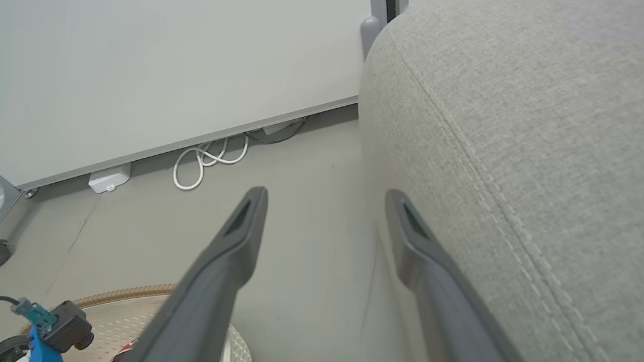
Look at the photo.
Query: Where in the image can you see the seat?
Result: (551, 148)
Query: Depth ordering question: pixel (81, 168) in front of pixel (243, 262) relative to the camera?
Result: No
